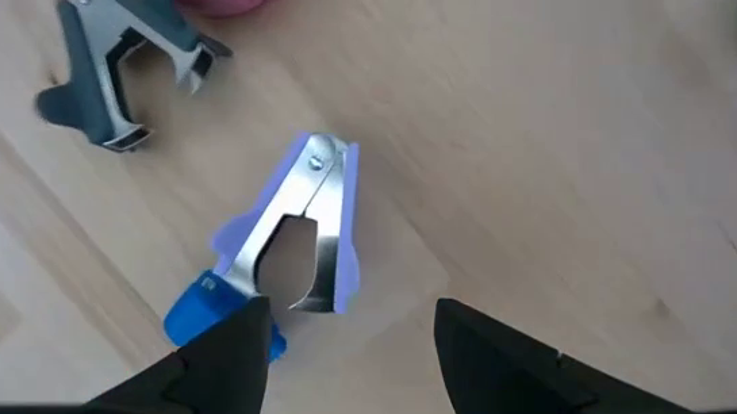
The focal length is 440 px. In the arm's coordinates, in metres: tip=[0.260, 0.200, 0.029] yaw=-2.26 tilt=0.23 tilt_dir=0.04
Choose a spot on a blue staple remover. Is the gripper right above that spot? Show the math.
Blue staple remover: pixel (290, 244)
Going straight down, the gripper lands at: (365, 273)
Gap right in the picture ≈ -0.026 m
Gap up in the picture ≈ 0.010 m
Picture right, in the arm's axes = (cos(yaw), sin(yaw)) = (cos(-2.26), sin(-2.26)) = (-0.636, -0.772)
Picture up, in the arm's axes = (-sin(yaw), cos(yaw)) = (0.772, -0.636)
Move = gap right × picture right + gap up × picture up = -0.026 × (-0.636, -0.772) + 0.010 × (0.772, -0.636) = (0.024, 0.014) m
Target = tip + move = (0.260, 0.200) + (0.024, 0.014) = (0.284, 0.214) m
Length of the move = √(0.024² + 0.014²) = 0.028 m
Lined up (within 0.02 m)? 0.028 ≥ 0.02, so no
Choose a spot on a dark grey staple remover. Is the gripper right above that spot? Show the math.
Dark grey staple remover: pixel (85, 84)
Going straight down, the gripper lands at: (365, 273)
Gap right in the picture ≈ -0.084 m
Gap up in the picture ≈ 0.061 m
Picture right, in the arm's axes = (cos(yaw), sin(yaw)) = (cos(-2.26), sin(-2.26)) = (-0.636, -0.772)
Picture up, in the arm's axes = (-sin(yaw), cos(yaw)) = (0.772, -0.636)
Move = gap right × picture right + gap up × picture up = -0.084 × (-0.636, -0.772) + 0.061 × (0.772, -0.636) = (0.101, 0.026) m
Target = tip + move = (0.260, 0.200) + (0.101, 0.026) = (0.361, 0.226) m
Length of the move = √(0.101² + 0.026²) = 0.104 m
Lined up (within 0.02 m)? 0.104 ≥ 0.02, so no
